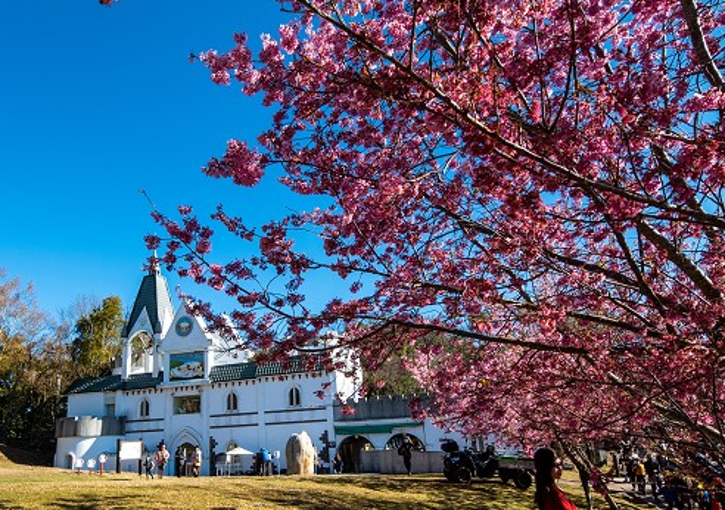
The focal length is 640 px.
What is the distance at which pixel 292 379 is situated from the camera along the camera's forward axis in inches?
1314

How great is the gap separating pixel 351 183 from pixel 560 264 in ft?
6.53

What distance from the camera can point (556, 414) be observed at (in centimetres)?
1168

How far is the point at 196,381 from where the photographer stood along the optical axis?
35.8m

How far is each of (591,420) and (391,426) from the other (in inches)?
849

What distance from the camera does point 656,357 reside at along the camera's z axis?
5.13 meters

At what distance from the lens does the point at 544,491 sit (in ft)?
19.7

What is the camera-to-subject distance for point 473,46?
3.96 m

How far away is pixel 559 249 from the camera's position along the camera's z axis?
6312 mm

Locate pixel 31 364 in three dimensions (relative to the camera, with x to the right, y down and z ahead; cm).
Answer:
(-2219, 735, 3965)

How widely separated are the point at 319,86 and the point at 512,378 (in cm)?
435

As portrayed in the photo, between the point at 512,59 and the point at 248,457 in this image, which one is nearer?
the point at 512,59

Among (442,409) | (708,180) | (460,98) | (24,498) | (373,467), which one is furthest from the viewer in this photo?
(373,467)

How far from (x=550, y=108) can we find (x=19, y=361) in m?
42.6

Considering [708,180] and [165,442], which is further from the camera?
[165,442]

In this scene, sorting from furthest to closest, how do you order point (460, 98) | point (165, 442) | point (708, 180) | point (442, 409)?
point (165, 442)
point (442, 409)
point (708, 180)
point (460, 98)

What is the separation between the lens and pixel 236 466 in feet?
108

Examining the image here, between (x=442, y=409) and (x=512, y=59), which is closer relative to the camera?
(x=512, y=59)

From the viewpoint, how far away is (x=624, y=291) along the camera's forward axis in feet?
24.1

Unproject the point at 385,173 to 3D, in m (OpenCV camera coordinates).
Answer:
(0.17, -0.73, 5.87)

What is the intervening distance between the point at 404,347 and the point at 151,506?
206 inches

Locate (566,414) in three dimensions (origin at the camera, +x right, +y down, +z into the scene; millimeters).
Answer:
(3480, 2827, 11605)

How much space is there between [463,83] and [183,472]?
28021mm
